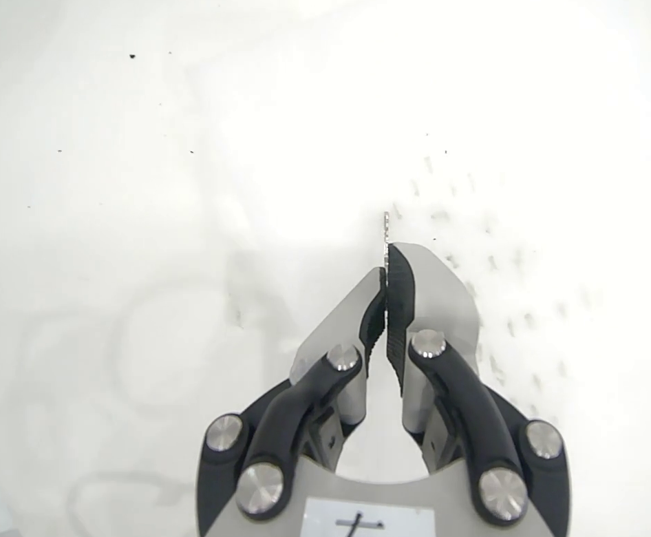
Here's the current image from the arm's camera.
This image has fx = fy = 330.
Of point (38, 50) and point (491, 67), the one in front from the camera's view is point (491, 67).
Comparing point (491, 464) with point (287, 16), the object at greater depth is point (287, 16).
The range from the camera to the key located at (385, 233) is 14 centimetres.
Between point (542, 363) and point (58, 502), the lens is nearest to point (542, 363).
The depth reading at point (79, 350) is 16 centimetres.
